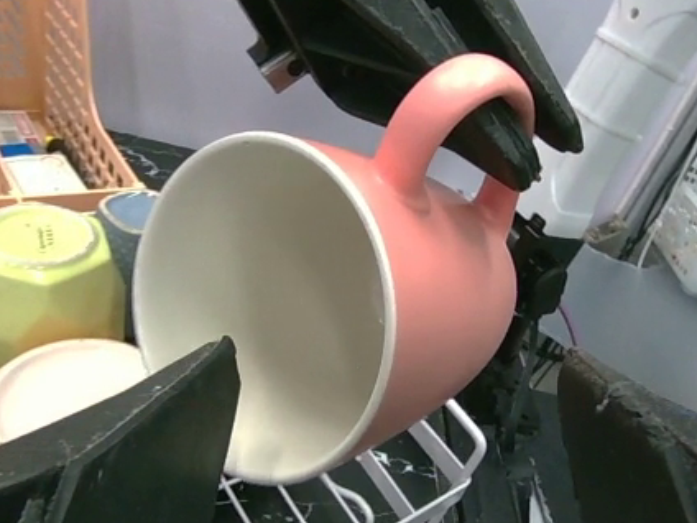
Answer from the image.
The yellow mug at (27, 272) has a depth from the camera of 28.8 centimeters.
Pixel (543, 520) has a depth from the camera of 44.1 centimeters.
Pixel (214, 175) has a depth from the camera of 16.0 centimeters.
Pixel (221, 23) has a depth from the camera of 69.3 centimeters.
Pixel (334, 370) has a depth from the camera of 16.8 centimeters.
